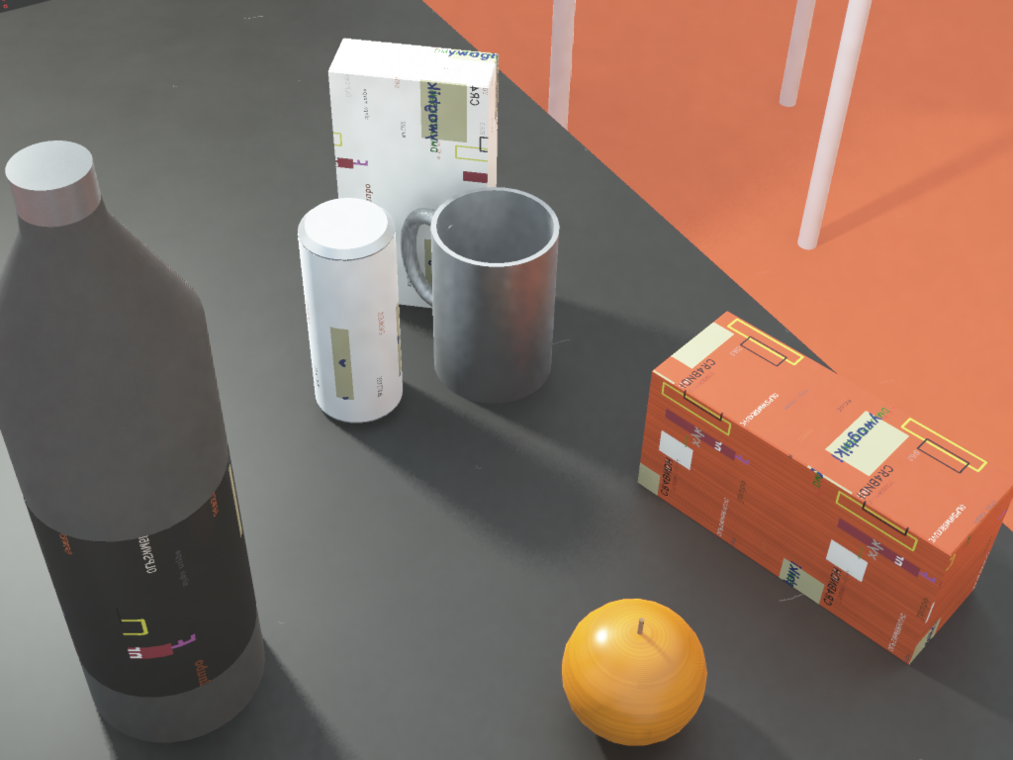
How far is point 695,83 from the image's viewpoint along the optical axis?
2362 mm

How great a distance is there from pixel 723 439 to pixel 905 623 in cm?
13.0

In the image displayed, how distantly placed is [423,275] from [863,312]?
3.968 feet

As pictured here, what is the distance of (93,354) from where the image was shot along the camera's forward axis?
0.508 m

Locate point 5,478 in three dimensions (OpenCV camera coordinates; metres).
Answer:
(-0.288, 0.057, 0.794)

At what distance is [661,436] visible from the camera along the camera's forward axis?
762mm

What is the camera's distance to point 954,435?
177.8cm

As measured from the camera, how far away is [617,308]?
2.987 feet

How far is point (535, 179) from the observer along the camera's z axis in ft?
3.315

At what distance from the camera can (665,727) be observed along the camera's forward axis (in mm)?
646

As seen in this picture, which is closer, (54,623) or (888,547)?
(888,547)

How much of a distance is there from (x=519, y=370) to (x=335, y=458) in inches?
4.79

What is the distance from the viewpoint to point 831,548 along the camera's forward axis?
0.710 m

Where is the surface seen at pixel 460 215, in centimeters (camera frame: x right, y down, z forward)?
(-2.7, -9.8, 82.4)

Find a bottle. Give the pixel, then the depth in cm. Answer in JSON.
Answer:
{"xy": [124, 457], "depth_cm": 53.5}

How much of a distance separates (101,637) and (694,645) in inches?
10.78

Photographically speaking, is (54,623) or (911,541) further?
(54,623)

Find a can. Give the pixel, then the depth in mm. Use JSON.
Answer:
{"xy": [352, 308], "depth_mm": 762}
